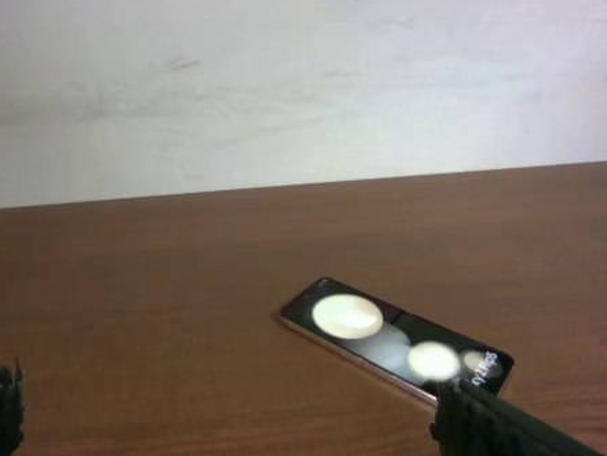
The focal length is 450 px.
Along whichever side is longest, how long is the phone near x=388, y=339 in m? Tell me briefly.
The physical length of the phone near x=388, y=339 comes to roughly 0.166 m.
